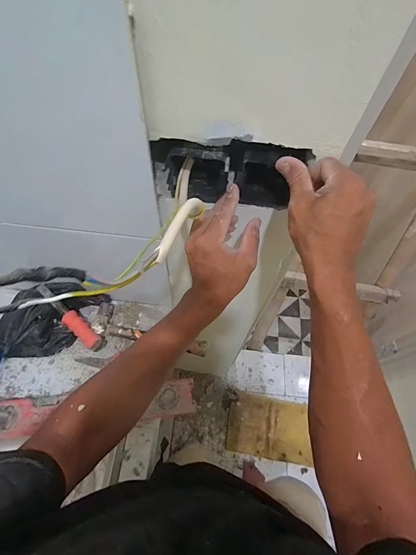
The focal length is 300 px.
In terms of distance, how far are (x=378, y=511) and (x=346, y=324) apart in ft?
0.54

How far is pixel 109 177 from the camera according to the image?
2.582ft

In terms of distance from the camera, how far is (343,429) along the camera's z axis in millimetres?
289

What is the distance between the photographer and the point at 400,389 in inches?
47.29

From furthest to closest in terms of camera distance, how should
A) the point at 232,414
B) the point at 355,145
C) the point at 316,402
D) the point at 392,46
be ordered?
the point at 232,414 > the point at 355,145 > the point at 316,402 > the point at 392,46

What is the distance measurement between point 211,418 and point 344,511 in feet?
3.84

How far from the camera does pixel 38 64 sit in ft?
1.85

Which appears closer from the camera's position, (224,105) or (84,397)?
(224,105)

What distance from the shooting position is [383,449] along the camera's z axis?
27.5cm

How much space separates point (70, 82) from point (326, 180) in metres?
0.61

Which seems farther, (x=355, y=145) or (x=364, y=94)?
(x=355, y=145)

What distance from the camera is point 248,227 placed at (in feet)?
1.20

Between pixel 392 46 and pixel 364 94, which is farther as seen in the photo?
pixel 364 94

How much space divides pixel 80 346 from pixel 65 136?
0.49 meters

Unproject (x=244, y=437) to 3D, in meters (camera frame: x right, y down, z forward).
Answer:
(0.162, 0.715, 1.341)

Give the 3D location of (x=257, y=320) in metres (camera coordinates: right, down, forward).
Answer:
(0.247, 0.213, 1.496)

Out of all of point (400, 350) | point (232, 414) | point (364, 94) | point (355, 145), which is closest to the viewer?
point (364, 94)

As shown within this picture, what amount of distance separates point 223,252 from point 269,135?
132mm

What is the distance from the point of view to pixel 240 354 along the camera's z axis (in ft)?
4.95

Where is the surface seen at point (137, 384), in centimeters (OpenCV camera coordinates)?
(-8.8, 13.3, 36.9)

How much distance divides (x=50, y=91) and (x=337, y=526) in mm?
849

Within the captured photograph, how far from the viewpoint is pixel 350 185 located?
11.07 inches

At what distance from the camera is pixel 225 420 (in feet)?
4.50
